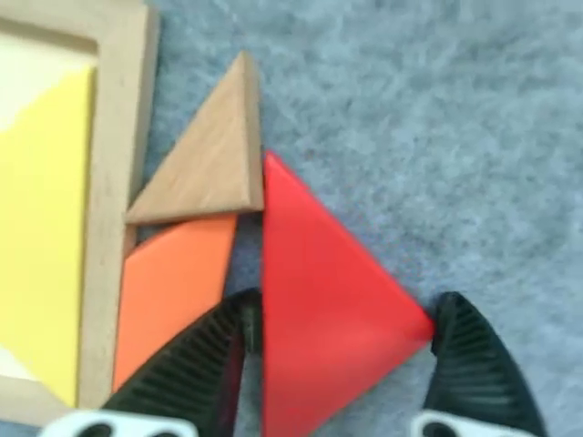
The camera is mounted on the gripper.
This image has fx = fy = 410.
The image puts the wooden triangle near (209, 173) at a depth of 0.088 m.
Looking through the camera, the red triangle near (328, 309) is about 0.103 m away.
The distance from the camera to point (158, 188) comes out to 0.092 m.
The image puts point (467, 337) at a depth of 0.095 m.
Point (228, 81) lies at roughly 0.086 m from the camera.
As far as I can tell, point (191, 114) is 0.096 m from the camera.
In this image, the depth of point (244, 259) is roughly 0.110 m.
